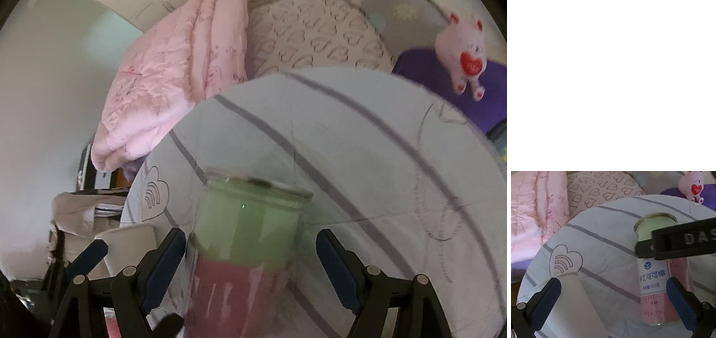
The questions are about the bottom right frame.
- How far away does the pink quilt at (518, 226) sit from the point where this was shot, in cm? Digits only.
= 48.7
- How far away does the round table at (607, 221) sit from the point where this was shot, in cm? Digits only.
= 22.5
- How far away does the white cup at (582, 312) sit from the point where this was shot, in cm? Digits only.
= 12.1
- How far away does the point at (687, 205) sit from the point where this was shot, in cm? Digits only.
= 23.5
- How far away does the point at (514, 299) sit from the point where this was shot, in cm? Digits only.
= 86.0
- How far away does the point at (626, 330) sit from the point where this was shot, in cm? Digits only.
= 15.1
